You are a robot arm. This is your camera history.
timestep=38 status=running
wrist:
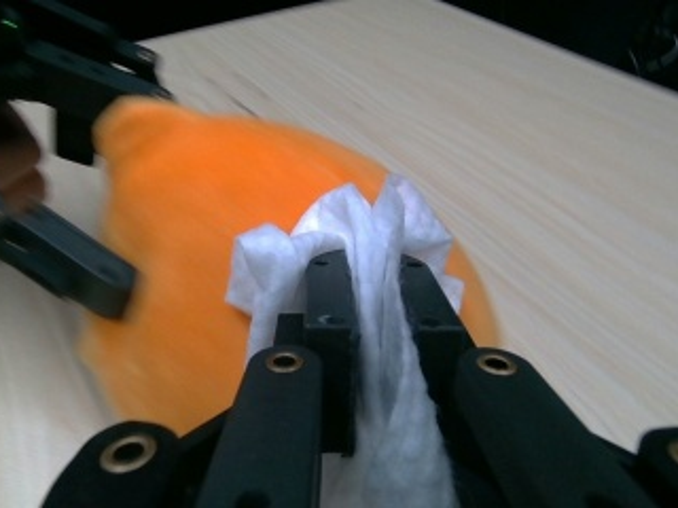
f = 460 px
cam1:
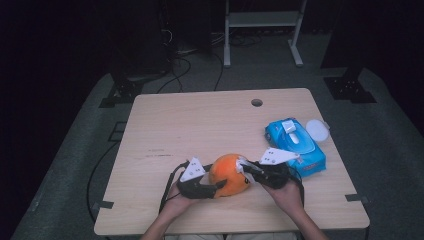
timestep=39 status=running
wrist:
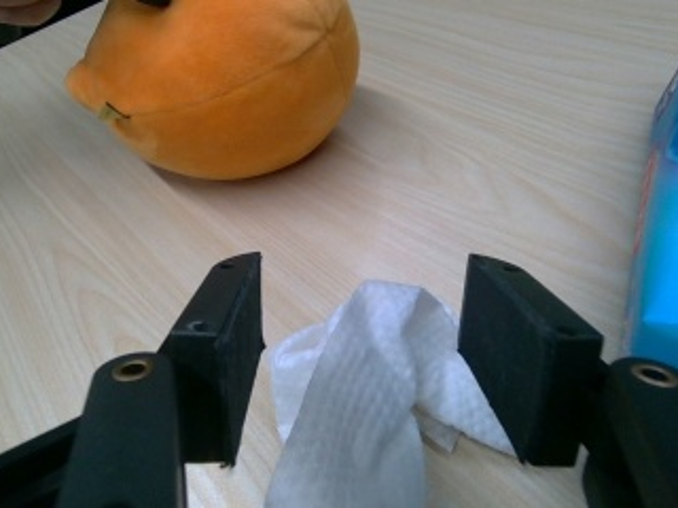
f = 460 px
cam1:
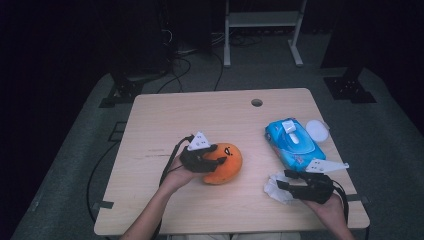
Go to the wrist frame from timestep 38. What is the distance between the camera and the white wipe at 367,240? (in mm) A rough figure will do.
100
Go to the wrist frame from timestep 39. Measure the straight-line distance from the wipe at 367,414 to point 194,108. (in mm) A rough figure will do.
154
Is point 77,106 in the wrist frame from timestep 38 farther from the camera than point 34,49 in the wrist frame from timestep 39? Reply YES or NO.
NO.
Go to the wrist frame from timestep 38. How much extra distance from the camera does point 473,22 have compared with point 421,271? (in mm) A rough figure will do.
437
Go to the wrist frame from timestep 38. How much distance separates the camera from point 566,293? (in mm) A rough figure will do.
250
